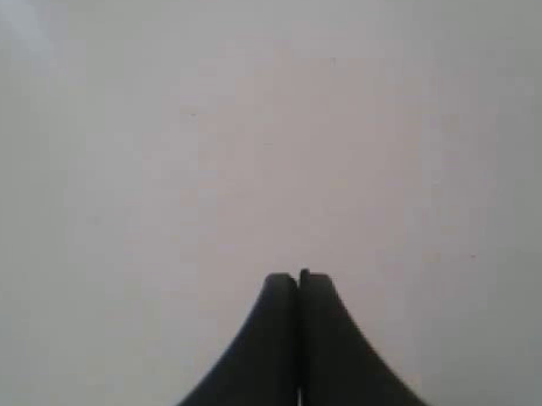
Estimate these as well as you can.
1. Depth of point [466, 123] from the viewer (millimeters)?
277
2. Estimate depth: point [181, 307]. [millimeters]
247
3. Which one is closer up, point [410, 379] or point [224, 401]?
point [224, 401]
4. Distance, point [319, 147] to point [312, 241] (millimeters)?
54
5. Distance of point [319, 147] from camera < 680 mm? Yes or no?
Yes
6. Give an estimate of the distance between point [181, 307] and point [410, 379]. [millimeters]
97
